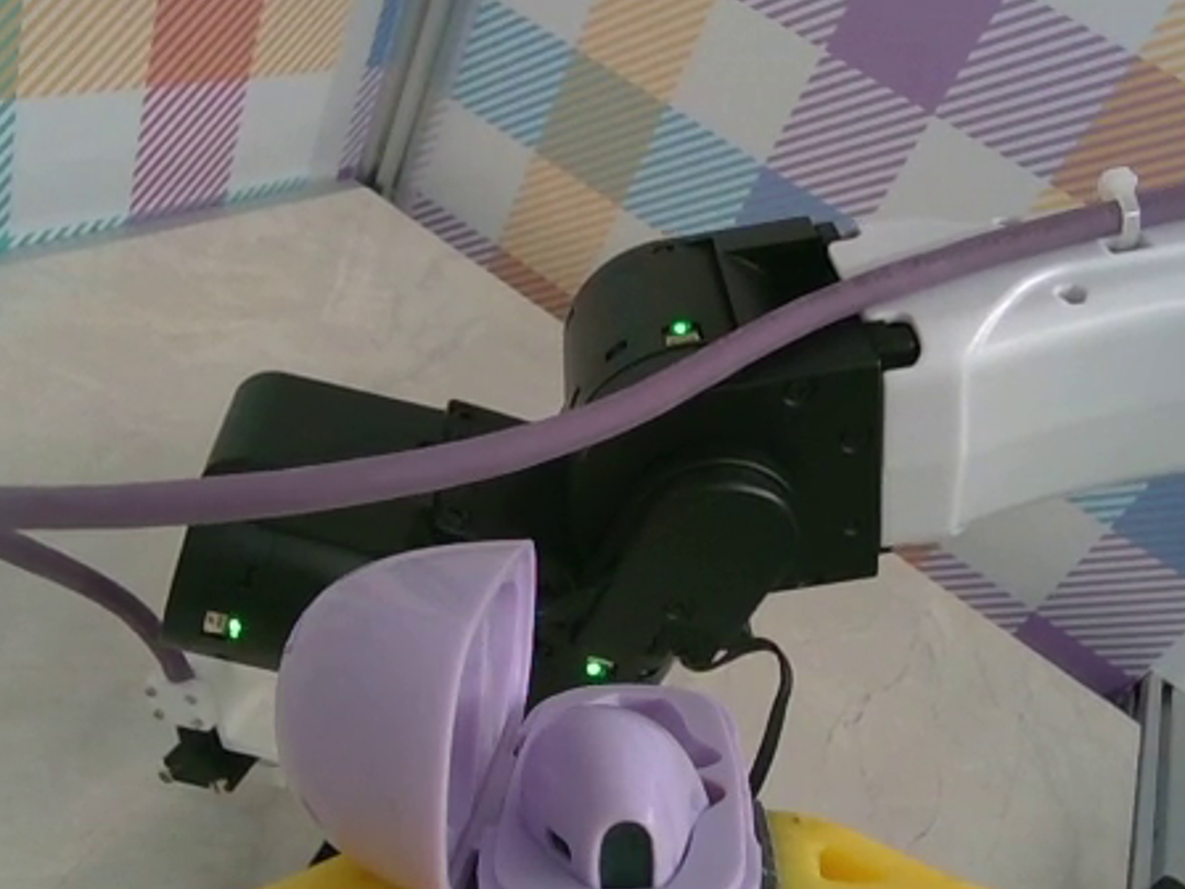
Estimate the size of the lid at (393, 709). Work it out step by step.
Physical size ≈ 2.5 cm
Edge pixels: (344, 854), (450, 546)
Apparent size = √((450 - 344)² + (854 - 546)²) = 326 px
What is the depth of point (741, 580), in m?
0.212
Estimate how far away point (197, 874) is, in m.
0.371
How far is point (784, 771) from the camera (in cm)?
53.2
